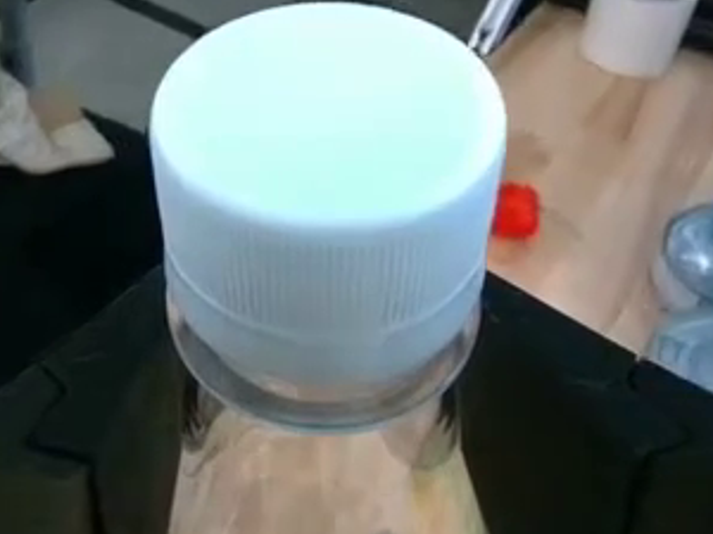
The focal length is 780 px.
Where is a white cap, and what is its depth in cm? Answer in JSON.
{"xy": [331, 117], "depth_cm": 6.3}
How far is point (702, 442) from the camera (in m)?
0.06
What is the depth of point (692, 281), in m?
0.44
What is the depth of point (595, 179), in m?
0.55
